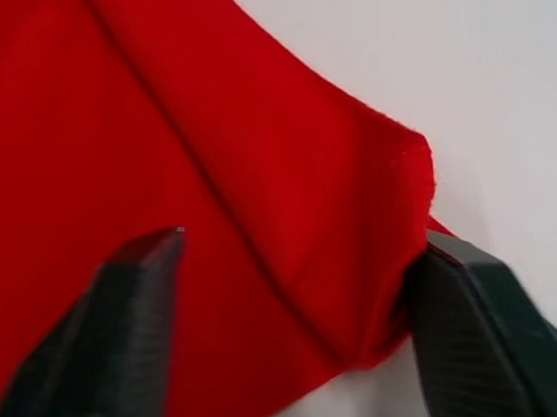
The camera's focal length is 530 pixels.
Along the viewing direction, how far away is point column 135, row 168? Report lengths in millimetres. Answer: 127 mm
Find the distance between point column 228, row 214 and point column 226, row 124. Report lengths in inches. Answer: 0.9 in
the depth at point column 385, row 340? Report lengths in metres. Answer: 0.091 m
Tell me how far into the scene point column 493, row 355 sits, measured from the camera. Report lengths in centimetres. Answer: 6.4 cm
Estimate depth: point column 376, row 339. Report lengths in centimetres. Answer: 9.1 cm
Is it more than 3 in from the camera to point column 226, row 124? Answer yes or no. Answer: yes
